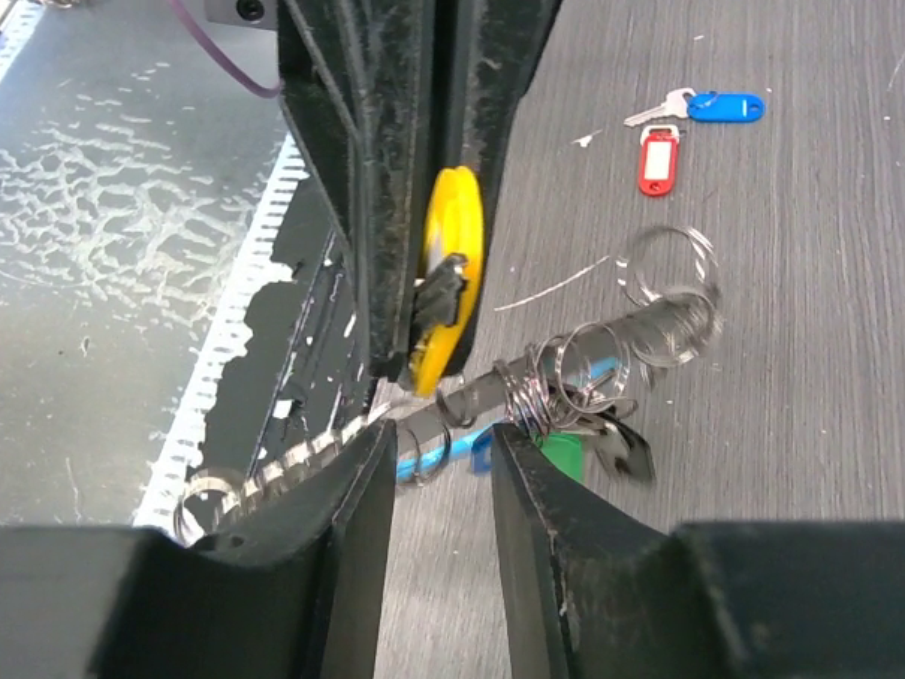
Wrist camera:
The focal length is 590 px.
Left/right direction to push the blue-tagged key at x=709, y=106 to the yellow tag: left.
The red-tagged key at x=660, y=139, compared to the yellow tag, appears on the right side in the image.
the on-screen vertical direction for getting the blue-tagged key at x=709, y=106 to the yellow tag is down
